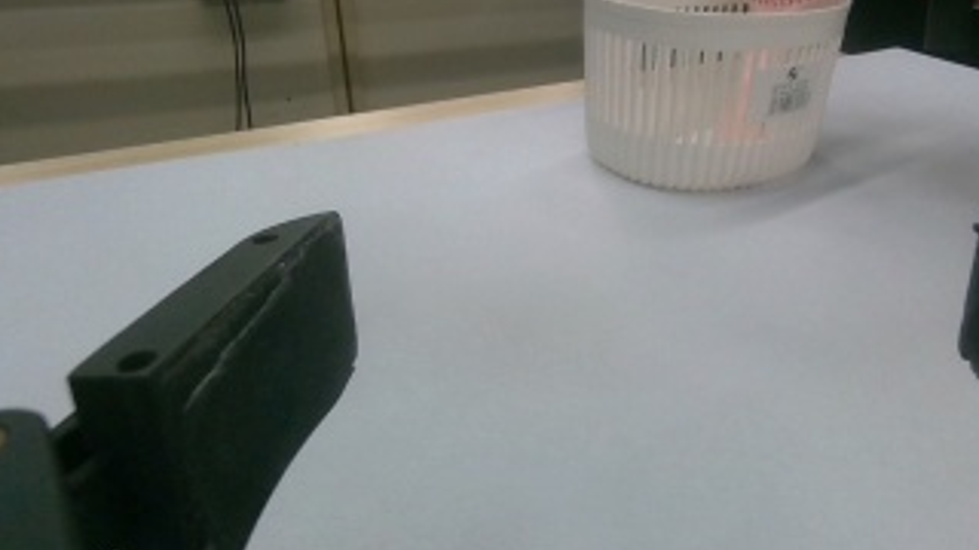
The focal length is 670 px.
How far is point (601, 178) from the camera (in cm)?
38.2
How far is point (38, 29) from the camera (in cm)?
114.4
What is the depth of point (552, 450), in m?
0.207
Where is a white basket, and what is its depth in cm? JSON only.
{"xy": [711, 71], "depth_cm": 33.4}
